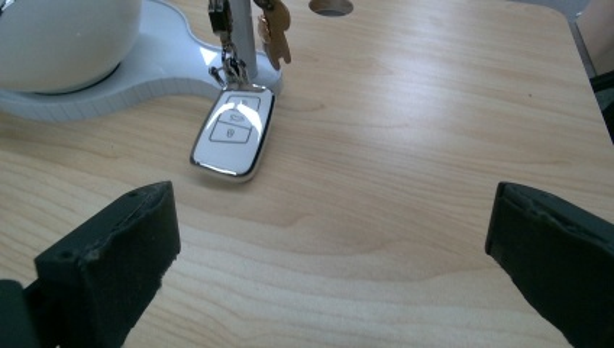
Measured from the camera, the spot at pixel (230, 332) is 149 millimeters away.
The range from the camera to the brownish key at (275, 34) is 216 millimeters.
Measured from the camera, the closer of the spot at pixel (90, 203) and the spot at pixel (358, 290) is the spot at pixel (358, 290).
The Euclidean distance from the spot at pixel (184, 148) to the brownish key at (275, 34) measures 101 millimeters.
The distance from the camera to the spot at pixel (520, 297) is 163 millimeters.
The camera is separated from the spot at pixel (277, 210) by 190 millimeters.
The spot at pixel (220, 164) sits 188 millimeters from the camera.
